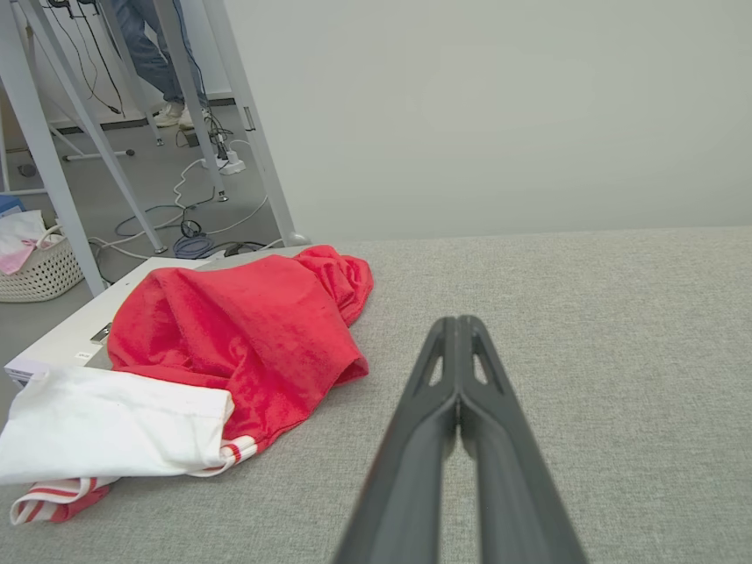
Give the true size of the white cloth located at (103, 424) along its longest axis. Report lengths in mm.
About 127 millimeters.
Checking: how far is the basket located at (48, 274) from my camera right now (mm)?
About 1095 millimeters.
